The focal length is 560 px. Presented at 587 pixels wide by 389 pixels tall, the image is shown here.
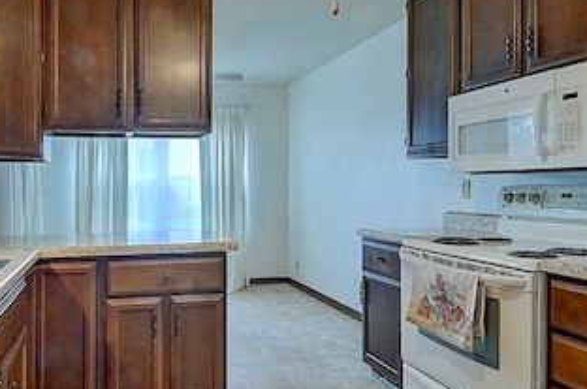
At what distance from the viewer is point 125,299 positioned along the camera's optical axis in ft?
8.33

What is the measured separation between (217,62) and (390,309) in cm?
317

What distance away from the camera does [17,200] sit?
4878 mm

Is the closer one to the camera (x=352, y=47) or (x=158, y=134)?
(x=158, y=134)

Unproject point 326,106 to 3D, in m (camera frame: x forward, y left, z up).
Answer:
(5.63, -0.30, 0.86)

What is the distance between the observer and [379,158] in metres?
4.64

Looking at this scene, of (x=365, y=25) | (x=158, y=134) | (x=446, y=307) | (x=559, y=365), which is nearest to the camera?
(x=559, y=365)

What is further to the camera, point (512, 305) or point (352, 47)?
point (352, 47)

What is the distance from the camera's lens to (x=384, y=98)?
178 inches

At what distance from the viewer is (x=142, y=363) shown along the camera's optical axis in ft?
8.44

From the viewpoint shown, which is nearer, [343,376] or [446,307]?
[446,307]

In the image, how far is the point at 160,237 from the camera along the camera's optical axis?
2885 millimetres

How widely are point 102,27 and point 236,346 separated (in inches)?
94.4

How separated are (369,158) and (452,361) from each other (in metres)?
2.52

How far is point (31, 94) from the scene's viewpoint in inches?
105

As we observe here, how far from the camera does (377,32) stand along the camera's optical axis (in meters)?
4.52

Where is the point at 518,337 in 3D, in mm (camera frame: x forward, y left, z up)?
(2146, -828, -536)

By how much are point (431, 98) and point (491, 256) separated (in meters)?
1.25

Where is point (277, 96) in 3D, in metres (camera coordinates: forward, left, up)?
(6.71, 0.21, 1.14)

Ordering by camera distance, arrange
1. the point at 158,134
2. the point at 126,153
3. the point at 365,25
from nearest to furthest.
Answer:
the point at 158,134 < the point at 365,25 < the point at 126,153

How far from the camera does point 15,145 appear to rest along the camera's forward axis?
2.58 meters

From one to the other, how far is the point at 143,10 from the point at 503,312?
2.21 m

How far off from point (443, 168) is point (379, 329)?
1182mm
